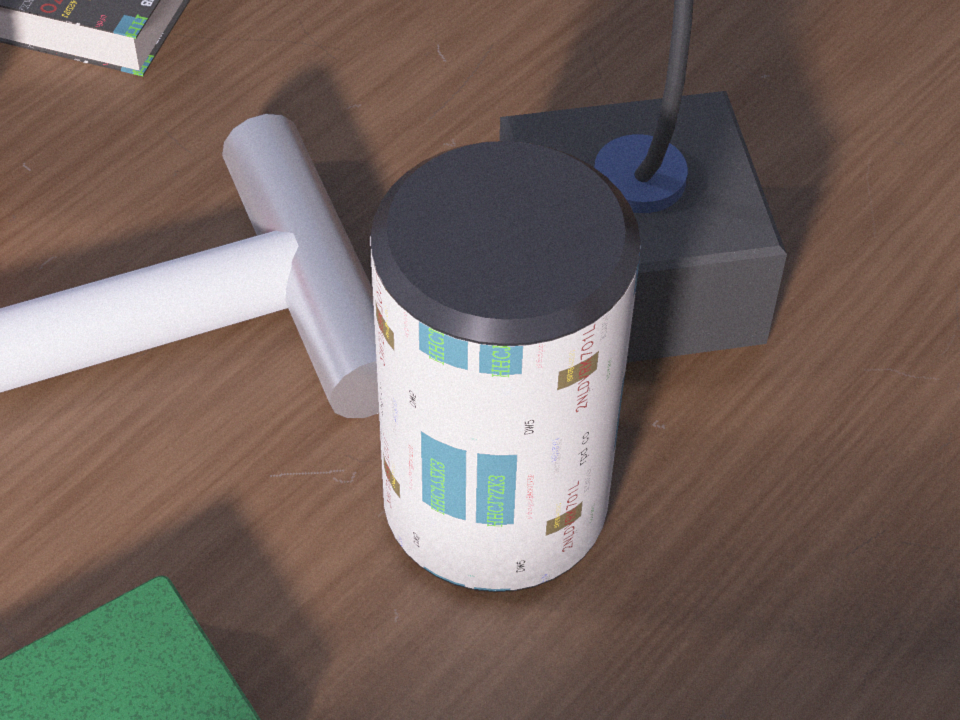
Measured across, the can at column 501, row 358 comes to 6 centimeters.
Taking depth into account, the hammer at column 224, row 284 and the can at column 501, row 358 are 16 centimeters apart.
The can at column 501, row 358 lies at roughly 42 centimeters from the camera.
From the viewpoint of this photo, the hammer at column 224, row 284 is 55 centimeters away.
